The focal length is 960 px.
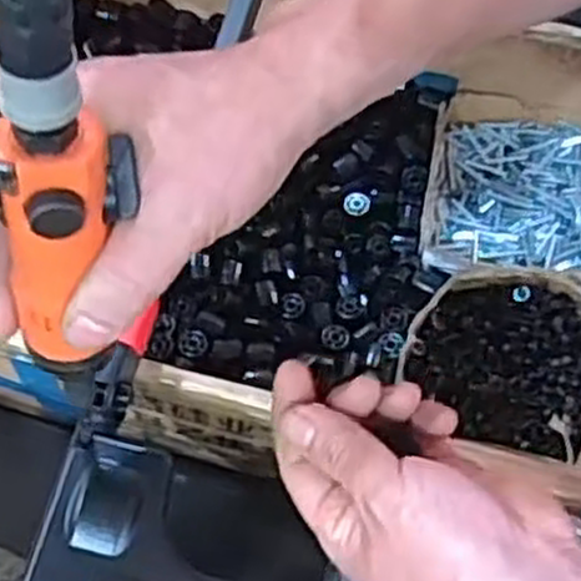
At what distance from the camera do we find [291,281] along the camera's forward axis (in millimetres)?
742

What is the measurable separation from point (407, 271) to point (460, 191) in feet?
0.32

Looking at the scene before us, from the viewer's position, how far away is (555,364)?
0.70 meters

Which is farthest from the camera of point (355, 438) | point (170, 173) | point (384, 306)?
point (384, 306)

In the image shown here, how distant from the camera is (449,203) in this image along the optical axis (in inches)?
31.21

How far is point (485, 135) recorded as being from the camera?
0.80 meters

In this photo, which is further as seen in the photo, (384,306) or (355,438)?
(384,306)

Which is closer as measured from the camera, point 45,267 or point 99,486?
point 45,267

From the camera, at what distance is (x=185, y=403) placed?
59.0cm

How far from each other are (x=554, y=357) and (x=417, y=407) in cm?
28.3

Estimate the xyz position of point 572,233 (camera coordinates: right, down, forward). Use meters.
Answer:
(0.222, -0.045, 0.754)

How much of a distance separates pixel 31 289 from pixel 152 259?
5.0 cm

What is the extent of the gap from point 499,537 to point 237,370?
324 mm

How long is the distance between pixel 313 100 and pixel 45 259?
0.12 metres

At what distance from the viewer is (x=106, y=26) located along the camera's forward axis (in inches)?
31.30

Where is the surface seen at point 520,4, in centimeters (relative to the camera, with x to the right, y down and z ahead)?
(9.2, -11.5, 38.2)

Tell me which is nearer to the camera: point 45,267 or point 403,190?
point 45,267

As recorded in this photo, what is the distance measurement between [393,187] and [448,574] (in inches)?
17.14

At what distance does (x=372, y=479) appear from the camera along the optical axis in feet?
1.35

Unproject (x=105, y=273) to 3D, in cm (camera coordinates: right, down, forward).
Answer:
(-6.7, -0.6, 34.8)

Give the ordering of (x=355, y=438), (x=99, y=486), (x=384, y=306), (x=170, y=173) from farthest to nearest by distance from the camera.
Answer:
(x=384, y=306) > (x=99, y=486) > (x=355, y=438) > (x=170, y=173)

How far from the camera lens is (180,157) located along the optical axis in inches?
13.60

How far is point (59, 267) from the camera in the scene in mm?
352
